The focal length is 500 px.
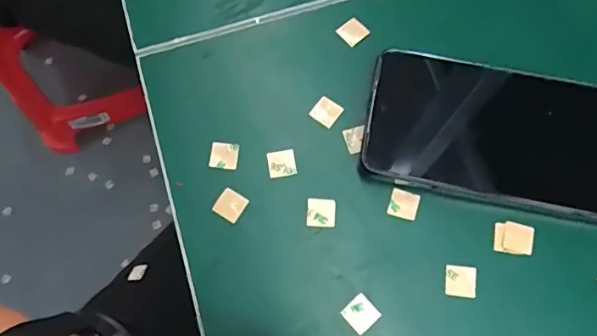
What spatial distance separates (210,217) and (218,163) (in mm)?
31

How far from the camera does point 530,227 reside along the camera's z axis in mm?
269

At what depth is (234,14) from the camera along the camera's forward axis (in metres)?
0.318

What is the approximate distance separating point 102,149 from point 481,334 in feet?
3.101

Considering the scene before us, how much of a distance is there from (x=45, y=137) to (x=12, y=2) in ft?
1.638

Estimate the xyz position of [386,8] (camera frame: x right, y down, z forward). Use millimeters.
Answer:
(54, -99, 310)

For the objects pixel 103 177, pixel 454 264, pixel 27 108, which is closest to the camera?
pixel 454 264

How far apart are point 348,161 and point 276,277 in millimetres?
76

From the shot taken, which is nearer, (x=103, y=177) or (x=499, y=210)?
(x=499, y=210)

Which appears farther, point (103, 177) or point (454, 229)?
point (103, 177)

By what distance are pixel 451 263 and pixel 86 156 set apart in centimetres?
94.1

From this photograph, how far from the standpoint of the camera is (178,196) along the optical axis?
279 mm

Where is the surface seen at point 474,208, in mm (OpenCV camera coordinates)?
(95, 22, 271)

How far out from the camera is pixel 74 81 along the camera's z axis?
1.208 meters

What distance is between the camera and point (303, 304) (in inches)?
10.29

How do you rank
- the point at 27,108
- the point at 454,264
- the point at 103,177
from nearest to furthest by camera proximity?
the point at 454,264, the point at 27,108, the point at 103,177

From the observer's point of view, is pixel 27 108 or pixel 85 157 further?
pixel 85 157

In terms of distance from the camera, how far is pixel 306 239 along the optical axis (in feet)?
0.891

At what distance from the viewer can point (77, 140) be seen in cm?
103.2

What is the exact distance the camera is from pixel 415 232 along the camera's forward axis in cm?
27.0

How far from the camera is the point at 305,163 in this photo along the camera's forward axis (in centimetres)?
28.4

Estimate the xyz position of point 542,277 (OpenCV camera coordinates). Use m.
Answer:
(0.127, 0.057, 0.261)

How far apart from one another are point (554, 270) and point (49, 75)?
1.187 meters
